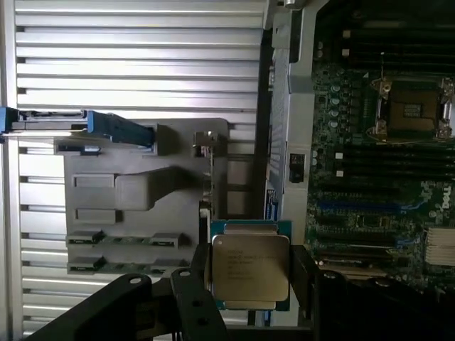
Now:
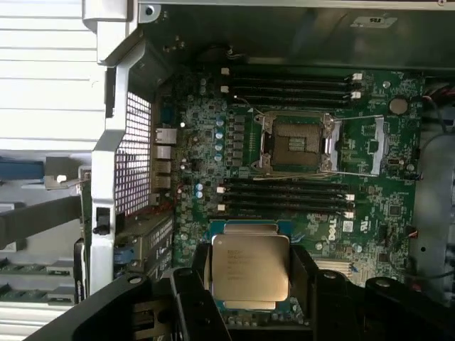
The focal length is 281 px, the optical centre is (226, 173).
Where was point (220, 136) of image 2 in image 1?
[337, 101]
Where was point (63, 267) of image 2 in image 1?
[167, 238]
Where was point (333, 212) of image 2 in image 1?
[448, 179]
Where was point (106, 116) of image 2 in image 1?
[291, 62]
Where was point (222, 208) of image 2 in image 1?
[341, 174]
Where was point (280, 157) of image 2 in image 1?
[395, 123]
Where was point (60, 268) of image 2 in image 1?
[164, 239]
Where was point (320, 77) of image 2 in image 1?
[440, 40]
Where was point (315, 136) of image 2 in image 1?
[432, 102]
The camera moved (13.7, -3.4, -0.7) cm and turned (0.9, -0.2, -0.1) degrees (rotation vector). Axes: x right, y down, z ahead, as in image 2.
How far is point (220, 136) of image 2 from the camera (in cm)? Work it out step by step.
In image 1: (337, 101)
Lens distortion: small
With the camera's turn undone = (337, 101) rotated by (-0.9, 0.2, 0.1) degrees = (338, 106)
Shift in x = 338 - 220 = 118 px
Pixels from centre = 338 - 226 = 112 px
Depth = (focal length · move right - pixels from centre · move ahead) / shift = (281 · 13.7 - 112 · (-0.7)) / 118 = (3849.7 - (-78.4)) / 118 = 3928.1 / 118 = 33.3 cm
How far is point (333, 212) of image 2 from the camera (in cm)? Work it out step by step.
In image 1: (448, 179)
Lens distortion: small
With the camera's turn undone = (448, 179) rotated by (-0.9, 0.2, 0.1) degrees = (450, 184)
Shift in x = 450 - 333 = 117 px
Pixels from centre = 450 - 226 = 224 px
Depth = (focal length · move right - pixels from centre · move ahead) / shift = (281 · 13.7 - 224 · (-0.7)) / 117 = (3849.7 - (-156.8)) / 117 = 4006.5 / 117 = 34.2 cm
